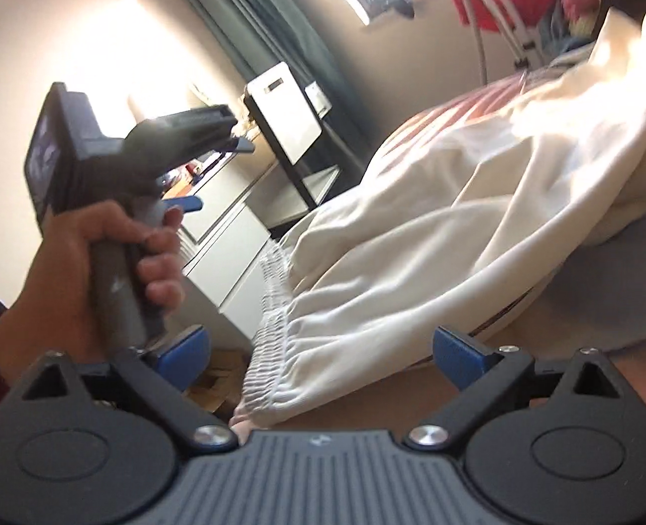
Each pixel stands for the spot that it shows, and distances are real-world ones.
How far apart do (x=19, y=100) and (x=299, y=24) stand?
54.60 inches

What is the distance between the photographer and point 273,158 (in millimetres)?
1426

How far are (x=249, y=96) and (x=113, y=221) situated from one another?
1.165m

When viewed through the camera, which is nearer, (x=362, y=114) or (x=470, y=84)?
(x=470, y=84)

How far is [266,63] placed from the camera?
5.792 feet

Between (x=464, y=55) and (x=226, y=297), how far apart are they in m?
1.439

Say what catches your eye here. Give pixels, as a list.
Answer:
- gathered elastic waistband (268, 346)

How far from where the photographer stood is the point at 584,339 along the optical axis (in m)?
0.203

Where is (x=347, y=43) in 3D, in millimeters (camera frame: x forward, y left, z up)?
(1639, -125, 1104)

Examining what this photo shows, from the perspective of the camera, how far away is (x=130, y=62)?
141.5 cm

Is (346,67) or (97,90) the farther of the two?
(346,67)

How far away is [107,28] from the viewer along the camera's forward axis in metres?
1.318

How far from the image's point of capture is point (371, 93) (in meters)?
1.786

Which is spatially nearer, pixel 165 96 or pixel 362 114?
pixel 165 96

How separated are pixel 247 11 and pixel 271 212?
107.4 cm

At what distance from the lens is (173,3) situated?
5.174 feet

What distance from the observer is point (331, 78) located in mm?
1736

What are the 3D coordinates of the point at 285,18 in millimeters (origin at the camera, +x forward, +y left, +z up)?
(1571, 191, 1228)
